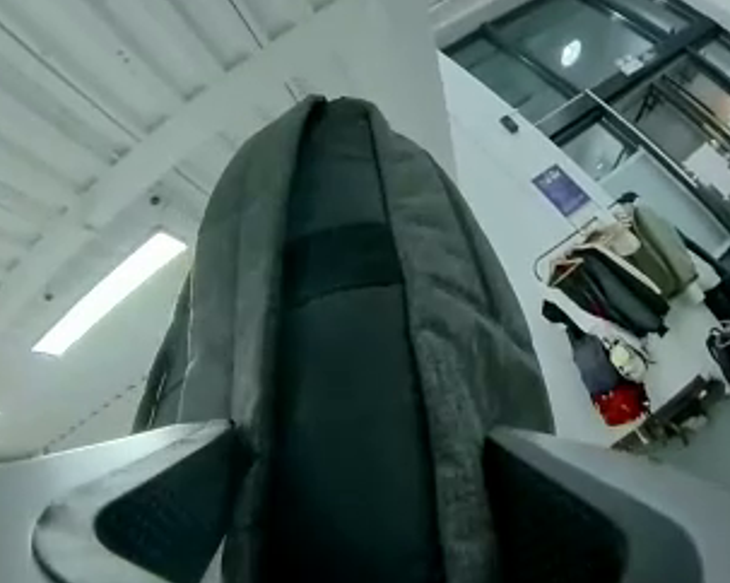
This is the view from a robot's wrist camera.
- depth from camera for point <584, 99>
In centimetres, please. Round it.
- 311 cm.
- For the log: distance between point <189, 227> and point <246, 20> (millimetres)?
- 1265 mm.
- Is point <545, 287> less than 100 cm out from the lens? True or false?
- False.
